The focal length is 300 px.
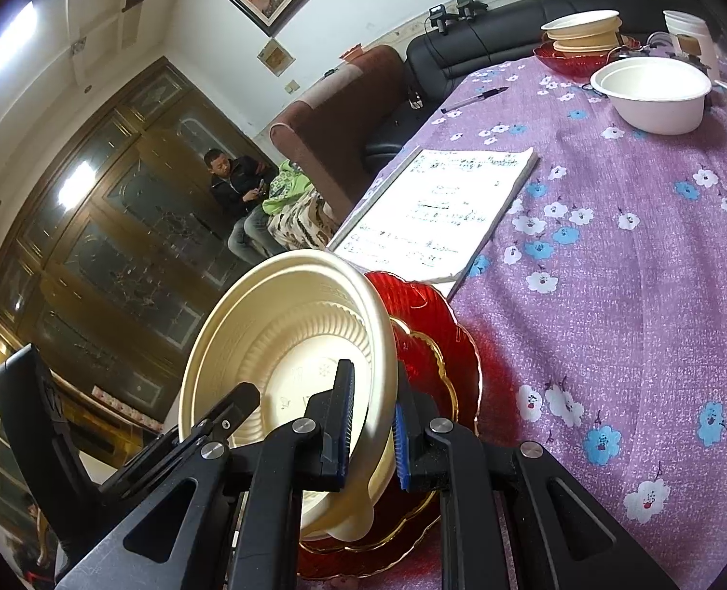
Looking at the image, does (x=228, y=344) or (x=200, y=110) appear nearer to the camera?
(x=228, y=344)

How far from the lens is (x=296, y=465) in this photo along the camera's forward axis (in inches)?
2.58

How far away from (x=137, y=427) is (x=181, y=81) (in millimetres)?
3667

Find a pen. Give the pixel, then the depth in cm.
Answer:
(474, 99), 40.2 cm

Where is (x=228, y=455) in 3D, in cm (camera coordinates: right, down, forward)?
(-3.6, 4.3, 6.5)

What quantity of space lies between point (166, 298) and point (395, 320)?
296.6 cm

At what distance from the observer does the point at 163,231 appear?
2367mm

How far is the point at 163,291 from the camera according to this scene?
2.41 metres

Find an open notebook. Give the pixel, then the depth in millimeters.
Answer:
(440, 210), 277 millimeters

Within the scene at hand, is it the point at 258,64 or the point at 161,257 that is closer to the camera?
the point at 258,64

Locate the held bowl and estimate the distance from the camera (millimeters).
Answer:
[286, 350], 185 millimeters

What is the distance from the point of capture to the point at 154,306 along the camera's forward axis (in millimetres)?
2355

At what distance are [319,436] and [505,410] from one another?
0.11m

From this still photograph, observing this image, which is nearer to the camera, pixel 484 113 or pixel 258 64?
pixel 484 113

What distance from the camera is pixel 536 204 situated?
20.9cm

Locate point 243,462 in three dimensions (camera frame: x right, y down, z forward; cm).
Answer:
(-3.3, 4.6, 6.8)

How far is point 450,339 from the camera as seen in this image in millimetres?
149

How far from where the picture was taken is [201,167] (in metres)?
2.53

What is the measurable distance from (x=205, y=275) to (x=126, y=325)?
991 millimetres

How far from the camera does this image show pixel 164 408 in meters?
2.41
